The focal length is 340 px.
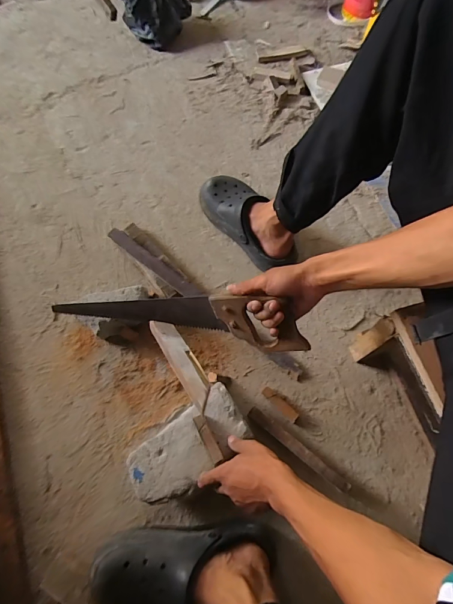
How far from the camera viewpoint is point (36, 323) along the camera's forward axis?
72.6 cm

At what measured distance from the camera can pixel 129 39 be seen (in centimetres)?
103.6

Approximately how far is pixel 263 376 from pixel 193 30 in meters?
1.03

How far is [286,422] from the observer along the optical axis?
63.6 cm

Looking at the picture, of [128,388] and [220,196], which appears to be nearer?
[128,388]

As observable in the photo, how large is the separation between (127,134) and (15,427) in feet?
2.47

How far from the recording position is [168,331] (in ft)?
1.76

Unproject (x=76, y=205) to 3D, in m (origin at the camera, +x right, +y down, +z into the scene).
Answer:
(-0.366, -0.236, 0.829)

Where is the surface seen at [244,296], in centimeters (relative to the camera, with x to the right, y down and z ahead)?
(2.7, -0.7, 49.9)

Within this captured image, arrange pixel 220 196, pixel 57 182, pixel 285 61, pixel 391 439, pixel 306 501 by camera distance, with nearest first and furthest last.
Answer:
pixel 306 501 → pixel 391 439 → pixel 220 196 → pixel 57 182 → pixel 285 61

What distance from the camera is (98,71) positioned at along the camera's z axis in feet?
3.23

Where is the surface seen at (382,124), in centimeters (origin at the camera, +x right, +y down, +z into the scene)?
(20.1, -22.9, 44.0)

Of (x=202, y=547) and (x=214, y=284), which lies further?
(x=214, y=284)

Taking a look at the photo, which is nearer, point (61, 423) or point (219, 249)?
point (61, 423)

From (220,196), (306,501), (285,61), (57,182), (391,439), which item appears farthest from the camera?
(285,61)

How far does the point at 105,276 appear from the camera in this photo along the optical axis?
754 millimetres

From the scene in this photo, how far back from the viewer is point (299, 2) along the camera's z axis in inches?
42.36

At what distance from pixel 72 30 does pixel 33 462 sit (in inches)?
48.01

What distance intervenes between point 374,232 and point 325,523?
25.19 inches

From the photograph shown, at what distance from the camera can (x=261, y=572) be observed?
1.556ft

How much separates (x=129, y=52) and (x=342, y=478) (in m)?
1.23

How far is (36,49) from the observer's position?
1024 millimetres

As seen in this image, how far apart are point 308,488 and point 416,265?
0.28m
